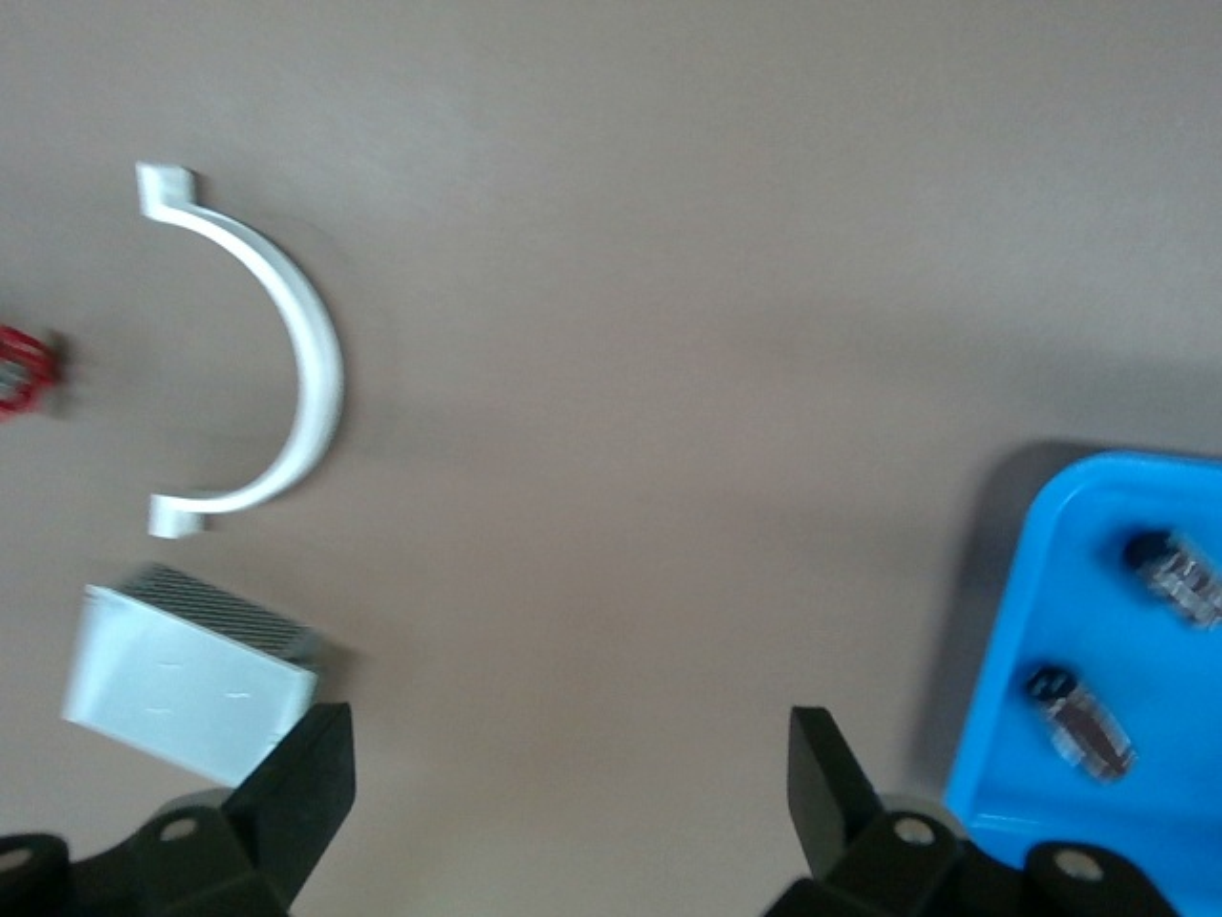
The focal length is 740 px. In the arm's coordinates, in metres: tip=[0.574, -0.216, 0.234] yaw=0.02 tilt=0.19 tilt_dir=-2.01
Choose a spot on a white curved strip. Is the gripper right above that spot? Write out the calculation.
White curved strip: at (167, 186)
Going straight down, the gripper lands at: (635, 467)
Error right in the picture ≈ -0.227 m
Error up in the picture ≈ 0.148 m
Picture right, in the arm's axes = (cos(yaw), sin(yaw)) = (cos(0.02), sin(0.02)) = (1.000, 0.020)
Picture up, in the arm's axes = (-sin(yaw), cos(yaw)) = (-0.020, 1.000)
Move = error right × picture right + error up × picture up = -0.227 × (1.000, 0.020) + 0.148 × (-0.020, 1.000) = (-0.230, 0.143) m
Target = tip + move = (0.574, -0.216) + (-0.230, 0.143) = (0.344, -0.073) m
Length of the move = √((-0.230)² + 0.143²) = 0.271 m
Lined up (within 0.02 m)? 0.271 ≥ 0.02, so no
